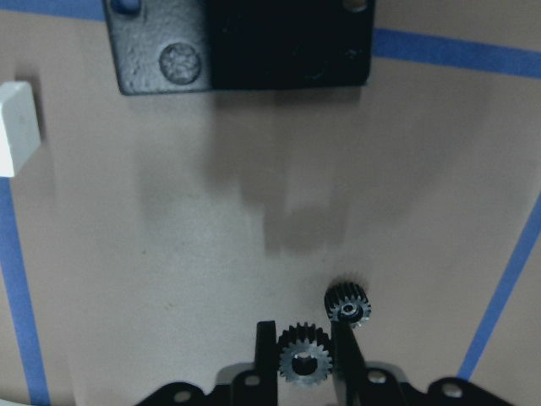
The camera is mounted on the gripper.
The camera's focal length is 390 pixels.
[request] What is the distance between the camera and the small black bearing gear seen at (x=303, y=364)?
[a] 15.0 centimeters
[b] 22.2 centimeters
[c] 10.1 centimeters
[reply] a
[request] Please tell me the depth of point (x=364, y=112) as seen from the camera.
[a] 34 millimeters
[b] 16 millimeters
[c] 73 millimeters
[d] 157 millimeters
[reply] d
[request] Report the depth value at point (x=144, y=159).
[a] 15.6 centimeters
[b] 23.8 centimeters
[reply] a
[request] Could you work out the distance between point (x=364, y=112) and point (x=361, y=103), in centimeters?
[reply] 0.4 centimeters
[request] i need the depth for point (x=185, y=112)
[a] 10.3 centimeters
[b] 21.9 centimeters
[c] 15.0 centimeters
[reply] c
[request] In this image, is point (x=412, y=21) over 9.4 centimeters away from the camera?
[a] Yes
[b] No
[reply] a
